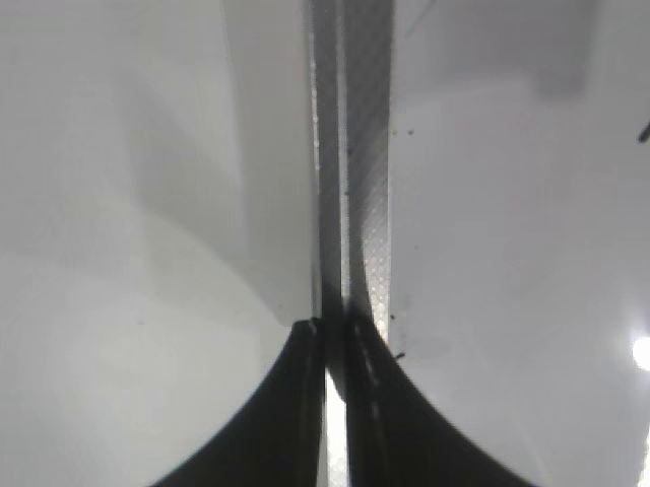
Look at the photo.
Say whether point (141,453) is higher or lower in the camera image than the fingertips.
lower
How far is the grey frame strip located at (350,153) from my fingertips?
about 2.1 inches
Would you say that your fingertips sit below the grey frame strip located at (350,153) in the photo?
yes
